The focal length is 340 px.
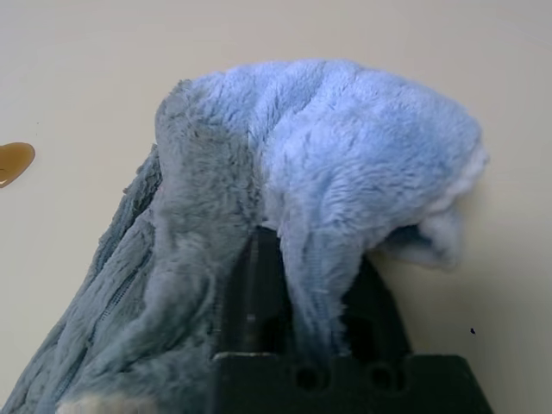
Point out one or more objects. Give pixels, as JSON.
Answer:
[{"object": "rag", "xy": [346, 139]}]

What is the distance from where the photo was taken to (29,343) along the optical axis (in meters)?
0.113

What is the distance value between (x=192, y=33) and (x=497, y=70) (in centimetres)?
14.9

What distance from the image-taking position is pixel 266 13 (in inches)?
7.17

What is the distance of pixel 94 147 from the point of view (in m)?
0.153

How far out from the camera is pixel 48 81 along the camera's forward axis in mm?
182

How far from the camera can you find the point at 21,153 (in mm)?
160

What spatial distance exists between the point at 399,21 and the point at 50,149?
6.97 inches

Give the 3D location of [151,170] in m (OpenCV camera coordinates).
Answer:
(-0.045, -0.014, 0.127)

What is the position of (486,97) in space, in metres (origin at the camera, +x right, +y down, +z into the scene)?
(0.087, -0.044, 0.136)

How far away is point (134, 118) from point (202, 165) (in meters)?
0.063

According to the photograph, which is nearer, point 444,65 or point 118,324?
point 118,324

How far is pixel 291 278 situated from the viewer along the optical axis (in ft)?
0.295

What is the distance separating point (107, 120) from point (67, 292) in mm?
82

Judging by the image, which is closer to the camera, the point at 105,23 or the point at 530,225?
the point at 530,225

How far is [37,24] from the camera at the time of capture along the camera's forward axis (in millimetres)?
212

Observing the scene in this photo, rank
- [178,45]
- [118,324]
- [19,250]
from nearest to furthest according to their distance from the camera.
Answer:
[118,324]
[19,250]
[178,45]

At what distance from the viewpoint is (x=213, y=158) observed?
0.388 feet
